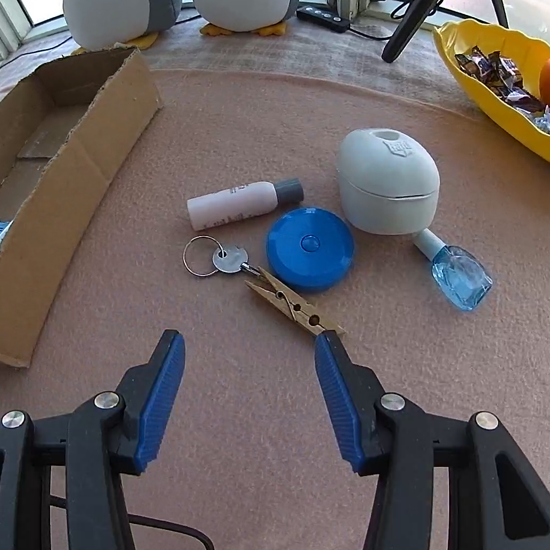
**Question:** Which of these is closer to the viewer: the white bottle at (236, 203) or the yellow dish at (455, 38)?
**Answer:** The white bottle.

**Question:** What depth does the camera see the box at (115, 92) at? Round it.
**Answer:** Roughly 20 cm.

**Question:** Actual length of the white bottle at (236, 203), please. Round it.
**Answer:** Roughly 7 cm.

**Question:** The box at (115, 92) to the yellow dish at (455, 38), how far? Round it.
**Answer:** Roughly 32 cm.

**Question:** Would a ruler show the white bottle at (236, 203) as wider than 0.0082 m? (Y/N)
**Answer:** Y.

